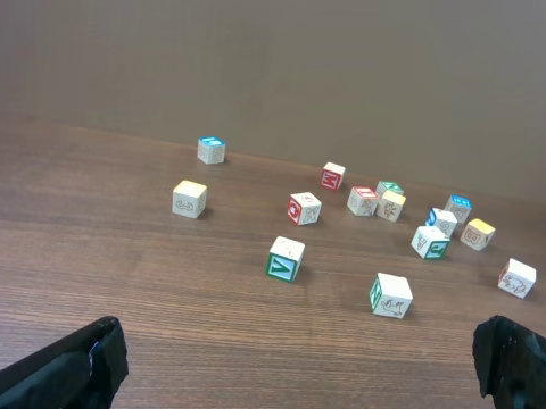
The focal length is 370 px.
Question: If the pale wooden cube at <390, 294> and the letter-A cube at <287, 249> swapped places, which way would the pale wooden cube at <390, 294> have to move across the image, left or right?
Answer: left

Question: Is it untrue that the pale wooden cube at <390, 294> is not right of the letter-A cube at <287, 249>?
Answer: yes

